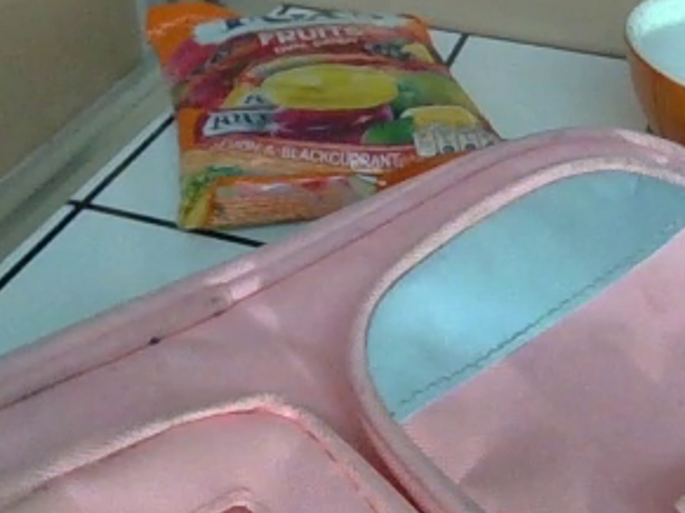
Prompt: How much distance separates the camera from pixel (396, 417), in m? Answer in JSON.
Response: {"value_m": 0.192}

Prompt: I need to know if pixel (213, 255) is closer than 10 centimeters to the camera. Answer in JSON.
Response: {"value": false}

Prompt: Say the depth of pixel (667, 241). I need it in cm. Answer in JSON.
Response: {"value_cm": 22.6}

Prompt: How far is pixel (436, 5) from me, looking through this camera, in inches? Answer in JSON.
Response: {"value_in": 19.7}

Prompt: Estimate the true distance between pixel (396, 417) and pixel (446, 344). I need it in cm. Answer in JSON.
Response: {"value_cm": 2.2}

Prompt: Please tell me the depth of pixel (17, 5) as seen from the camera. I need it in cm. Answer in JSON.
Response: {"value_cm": 41.5}

